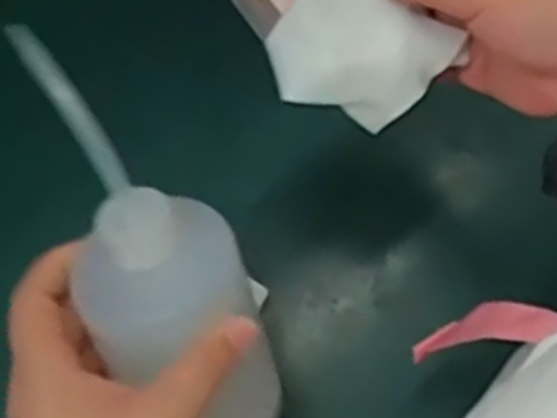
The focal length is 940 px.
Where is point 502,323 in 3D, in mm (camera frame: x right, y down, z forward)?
(114, 59, 479)

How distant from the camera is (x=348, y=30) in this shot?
1.419ft

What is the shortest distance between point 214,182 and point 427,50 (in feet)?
1.121

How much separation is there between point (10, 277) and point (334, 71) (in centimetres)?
38.0

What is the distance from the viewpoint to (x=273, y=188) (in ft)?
2.463

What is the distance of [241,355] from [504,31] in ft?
0.618

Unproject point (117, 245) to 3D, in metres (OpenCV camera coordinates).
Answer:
(-0.068, 0.015, 0.419)

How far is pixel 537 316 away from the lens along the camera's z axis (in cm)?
47.1

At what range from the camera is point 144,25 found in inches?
29.15

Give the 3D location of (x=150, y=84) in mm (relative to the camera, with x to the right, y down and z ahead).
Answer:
(-100, -98, 747)

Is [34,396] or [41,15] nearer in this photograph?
[34,396]

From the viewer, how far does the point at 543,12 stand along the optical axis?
15.93 inches

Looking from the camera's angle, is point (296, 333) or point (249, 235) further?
point (249, 235)

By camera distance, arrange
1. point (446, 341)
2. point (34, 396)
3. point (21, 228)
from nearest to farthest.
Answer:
point (34, 396)
point (446, 341)
point (21, 228)

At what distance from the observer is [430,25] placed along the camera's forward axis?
43.4 centimetres

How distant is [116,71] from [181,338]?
1.186 ft

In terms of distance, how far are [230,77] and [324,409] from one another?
0.269m

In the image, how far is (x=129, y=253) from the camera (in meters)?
0.420

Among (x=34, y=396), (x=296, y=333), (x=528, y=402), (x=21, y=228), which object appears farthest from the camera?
(x=21, y=228)

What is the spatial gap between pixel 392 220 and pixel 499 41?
34.4 cm

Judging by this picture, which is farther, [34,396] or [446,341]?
[446,341]

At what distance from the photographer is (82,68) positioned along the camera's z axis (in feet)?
2.445

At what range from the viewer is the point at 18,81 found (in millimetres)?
735
